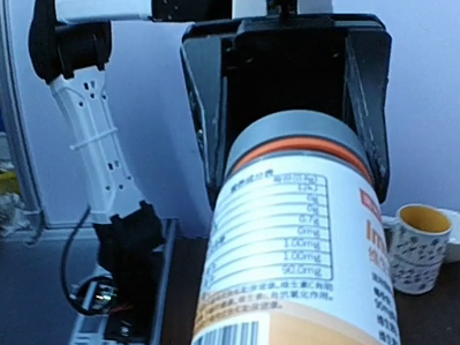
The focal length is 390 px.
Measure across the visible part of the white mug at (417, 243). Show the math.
Physical span ≈ 13.8 cm
Edges: (406, 292), (427, 207)
Span in the image = √((427 - 406)² + (292 - 207)²) = 88 px
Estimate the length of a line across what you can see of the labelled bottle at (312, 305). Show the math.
Physical span ≈ 4.7 cm
Edges: (198, 305), (394, 305)
Span in the image = 394 - 198 = 196 px
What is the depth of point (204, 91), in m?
0.145
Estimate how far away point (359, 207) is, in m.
0.101
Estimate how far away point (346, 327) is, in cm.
7.6
